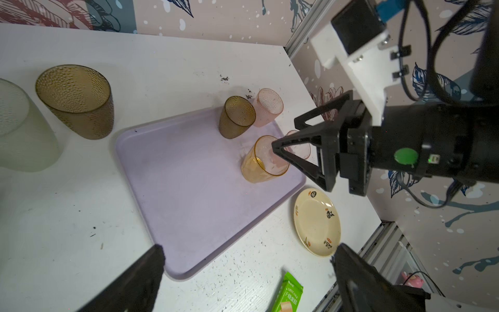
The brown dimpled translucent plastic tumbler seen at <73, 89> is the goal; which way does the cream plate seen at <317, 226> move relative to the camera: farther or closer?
closer
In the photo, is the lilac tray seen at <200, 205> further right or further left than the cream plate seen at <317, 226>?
left
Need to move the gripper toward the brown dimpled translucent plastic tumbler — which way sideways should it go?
left
